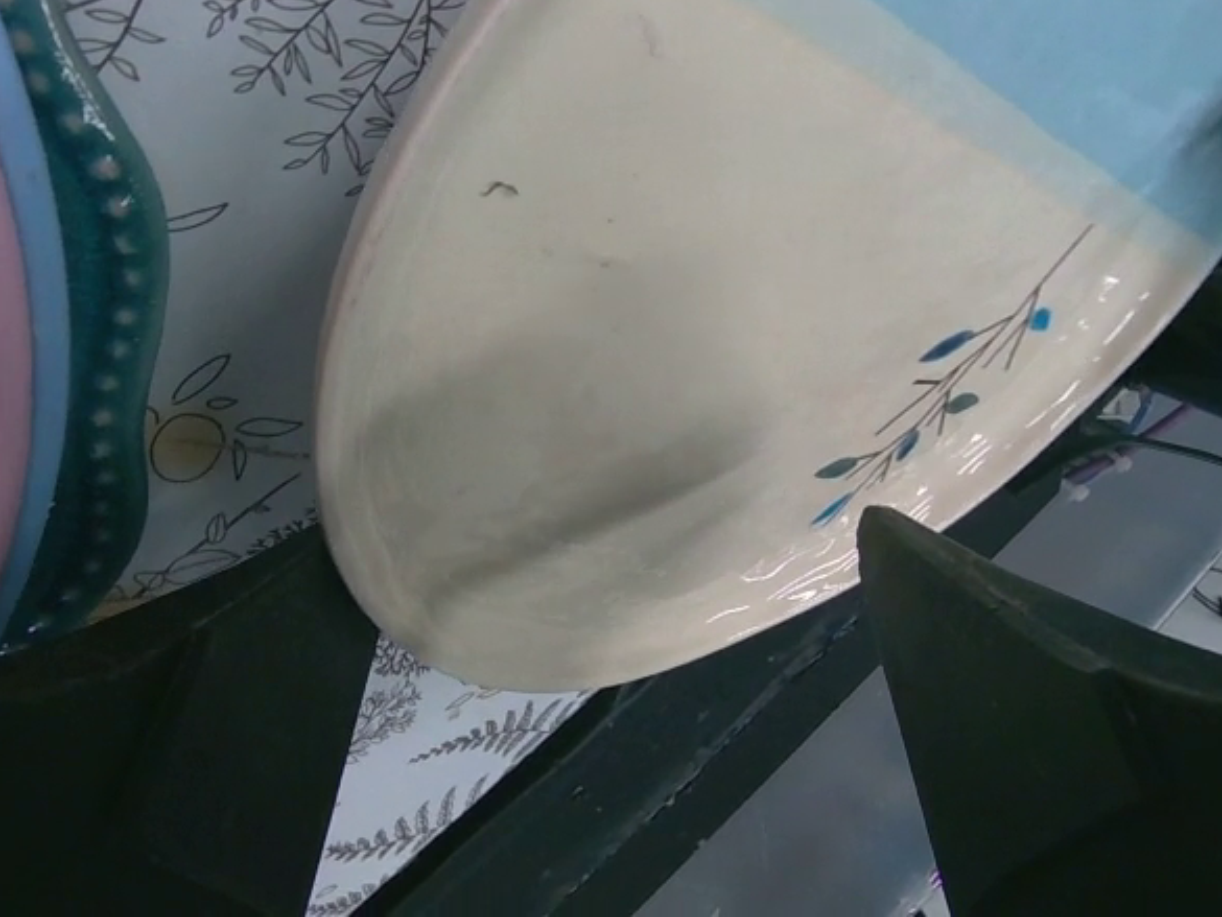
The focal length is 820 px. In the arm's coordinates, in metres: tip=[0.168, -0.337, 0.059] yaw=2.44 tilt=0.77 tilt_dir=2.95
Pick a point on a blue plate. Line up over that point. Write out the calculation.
Blue plate: pixel (26, 138)
Spot straight below the gripper: (584, 492)
Gap right in the picture ~ -0.070 m
Gap up in the picture ~ 0.076 m
Picture right, in the arm's axes = (cos(yaw), sin(yaw)) = (cos(2.44), sin(2.44)) = (-0.764, 0.645)
Picture up, in the arm's axes = (-sin(yaw), cos(yaw)) = (-0.645, -0.764)
Move = gap right * picture right + gap up * picture up = -0.070 * (-0.764, 0.645) + 0.076 * (-0.645, -0.764) = (0.004, -0.103) m
Goal = tip + move = (0.168, -0.337) + (0.004, -0.103) = (0.172, -0.440) m
Distance to move = sqrt(0.004**2 + (-0.103)**2) = 0.103 m
Already lined up (within 0.02 m)? 0.103 >= 0.02, so no
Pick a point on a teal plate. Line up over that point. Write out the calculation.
Teal plate: pixel (113, 218)
Spot straight below the gripper: (584, 492)
Gap right in the picture ~ -0.063 m
Gap up in the picture ~ 0.063 m
Picture right, in the arm's axes = (cos(yaw), sin(yaw)) = (cos(2.44), sin(2.44)) = (-0.764, 0.645)
Picture up, in the arm's axes = (-sin(yaw), cos(yaw)) = (-0.645, -0.764)
Move = gap right * picture right + gap up * picture up = -0.063 * (-0.764, 0.645) + 0.063 * (-0.645, -0.764) = (0.007, -0.089) m
Goal = tip + move = (0.168, -0.337) + (0.007, -0.089) = (0.175, -0.426) m
Distance to move = sqrt(0.007**2 + (-0.089)**2) = 0.089 m
Already lined up (within 0.02 m)? 0.089 >= 0.02, so no
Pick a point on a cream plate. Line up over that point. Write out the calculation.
Cream plate: pixel (763, 226)
Spot straight below the gripper: (584, 492)
Gap right in the picture ~ 0.039 m
Gap up in the picture ~ 0.045 m
Picture right, in the arm's axes = (cos(yaw), sin(yaw)) = (cos(2.44), sin(2.44)) = (-0.764, 0.645)
Picture up, in the arm's axes = (-sin(yaw), cos(yaw)) = (-0.645, -0.764)
Move = gap right * picture right + gap up * picture up = 0.039 * (-0.764, 0.645) + 0.045 * (-0.645, -0.764) = (-0.059, -0.009) m
Goal = tip + move = (0.168, -0.337) + (-0.059, -0.009) = (0.109, -0.346) m
Distance to move = sqrt((-0.059)**2 + (-0.009)**2) = 0.060 m
Already lined up (within 0.02 m)? 0.060 >= 0.02, so no
